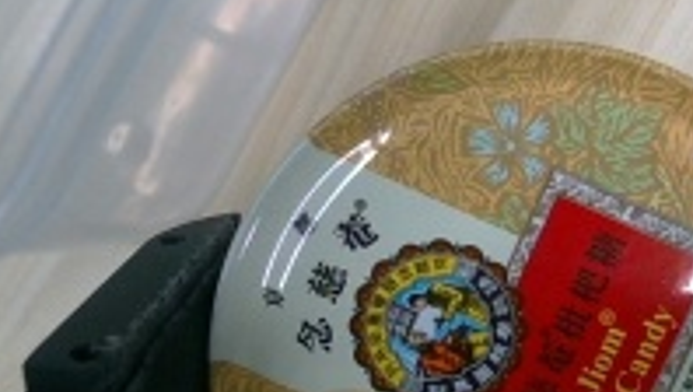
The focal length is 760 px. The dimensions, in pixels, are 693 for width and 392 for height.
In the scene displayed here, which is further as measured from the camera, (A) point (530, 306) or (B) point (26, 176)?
(B) point (26, 176)

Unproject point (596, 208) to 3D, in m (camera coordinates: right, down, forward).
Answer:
(0.025, 0.001, 0.074)

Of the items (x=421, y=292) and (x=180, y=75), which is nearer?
(x=421, y=292)

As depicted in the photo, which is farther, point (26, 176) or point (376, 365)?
point (26, 176)

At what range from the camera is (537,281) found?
0.075 m

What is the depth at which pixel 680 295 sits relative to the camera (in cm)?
7.3

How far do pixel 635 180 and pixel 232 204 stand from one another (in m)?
0.152

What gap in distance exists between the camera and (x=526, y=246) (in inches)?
2.97

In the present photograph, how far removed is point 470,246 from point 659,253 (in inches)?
0.75

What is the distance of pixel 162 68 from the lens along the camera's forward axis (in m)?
0.218

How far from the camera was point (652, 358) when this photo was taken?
0.241 ft

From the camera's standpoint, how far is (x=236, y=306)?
82 millimetres

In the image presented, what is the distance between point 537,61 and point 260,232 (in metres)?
0.034

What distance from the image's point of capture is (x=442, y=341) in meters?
0.077

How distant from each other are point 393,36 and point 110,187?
8.8cm

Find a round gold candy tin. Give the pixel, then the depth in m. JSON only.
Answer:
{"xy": [533, 334], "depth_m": 0.075}

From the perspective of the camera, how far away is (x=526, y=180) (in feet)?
0.247

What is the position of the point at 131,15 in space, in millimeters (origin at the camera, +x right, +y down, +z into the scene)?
(-58, -50, 219)
